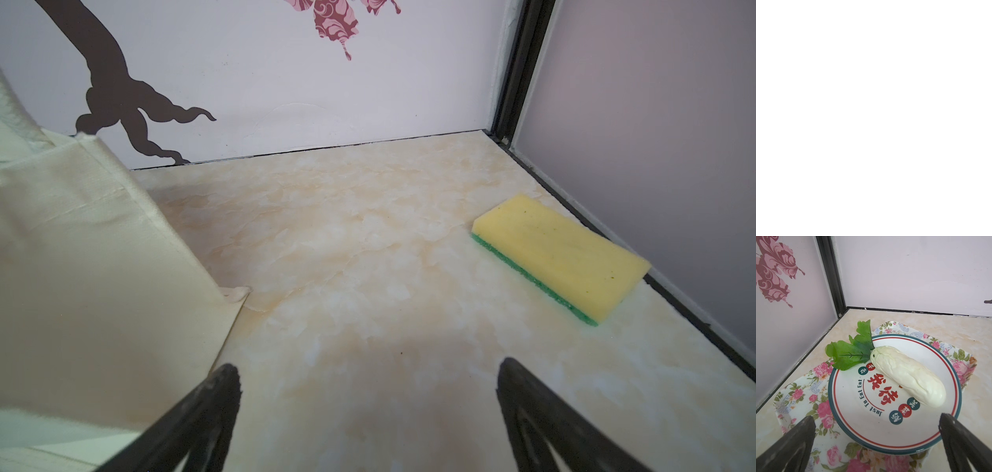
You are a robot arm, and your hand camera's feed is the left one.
Q1. How far across, left or right, is the sponge at (559,258) from the jaws?
A1. Right: 160 millimetres.

Q2. How much further along its pointing direction must the tool tip go to reach the level of the sponge at (559,258)?
A2. 127 millimetres.

